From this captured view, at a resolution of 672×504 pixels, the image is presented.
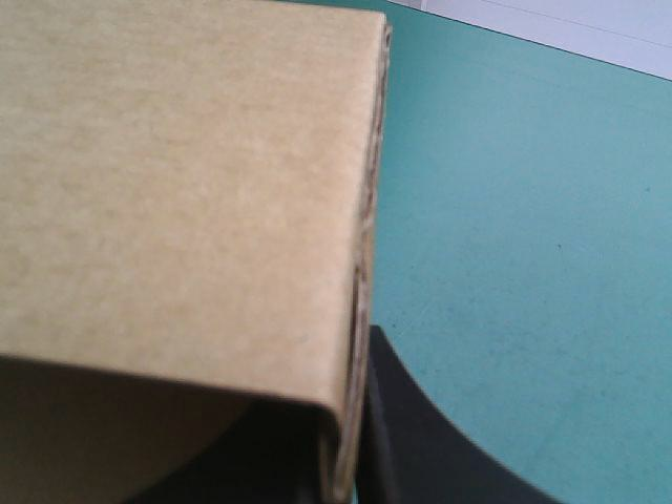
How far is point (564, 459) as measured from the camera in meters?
0.24

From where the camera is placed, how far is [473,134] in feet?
1.21

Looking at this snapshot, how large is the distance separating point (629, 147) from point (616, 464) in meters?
0.23

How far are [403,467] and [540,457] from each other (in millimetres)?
206

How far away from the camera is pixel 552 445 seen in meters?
0.24

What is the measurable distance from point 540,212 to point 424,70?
0.15 metres

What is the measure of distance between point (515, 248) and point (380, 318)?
0.10 meters

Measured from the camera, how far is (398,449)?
0.236ft

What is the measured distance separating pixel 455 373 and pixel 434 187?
4.90 inches

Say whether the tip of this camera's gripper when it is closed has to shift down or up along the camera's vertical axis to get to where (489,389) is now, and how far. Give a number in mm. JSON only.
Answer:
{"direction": "down", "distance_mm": 48}

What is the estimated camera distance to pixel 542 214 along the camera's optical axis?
32.9 cm

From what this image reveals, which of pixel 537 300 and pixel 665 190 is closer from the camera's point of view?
pixel 537 300

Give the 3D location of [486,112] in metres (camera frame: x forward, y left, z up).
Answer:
(0.386, -0.113, 0.085)

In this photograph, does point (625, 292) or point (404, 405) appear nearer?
point (404, 405)

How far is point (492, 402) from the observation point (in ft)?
0.83

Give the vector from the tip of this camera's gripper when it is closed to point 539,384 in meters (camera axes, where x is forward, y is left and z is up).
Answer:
(0.138, -0.101, -0.046)

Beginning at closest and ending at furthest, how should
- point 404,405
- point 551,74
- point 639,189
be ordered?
point 404,405 → point 639,189 → point 551,74

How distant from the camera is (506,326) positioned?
279 millimetres

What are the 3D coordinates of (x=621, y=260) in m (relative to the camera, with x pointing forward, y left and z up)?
(0.311, -0.170, -0.020)

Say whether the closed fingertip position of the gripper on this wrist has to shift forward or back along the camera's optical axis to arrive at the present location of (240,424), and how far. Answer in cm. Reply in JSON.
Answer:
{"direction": "back", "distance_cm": 4.3}

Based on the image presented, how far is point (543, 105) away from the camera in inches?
15.56

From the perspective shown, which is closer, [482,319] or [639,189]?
[482,319]

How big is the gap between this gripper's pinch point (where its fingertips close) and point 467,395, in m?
0.15

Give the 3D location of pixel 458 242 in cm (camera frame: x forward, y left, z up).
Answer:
(31.1, -7.4, -0.9)

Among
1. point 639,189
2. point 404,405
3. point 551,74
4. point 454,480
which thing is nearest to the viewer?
point 454,480

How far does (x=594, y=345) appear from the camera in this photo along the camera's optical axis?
0.28 meters

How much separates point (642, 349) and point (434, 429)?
25.0 cm
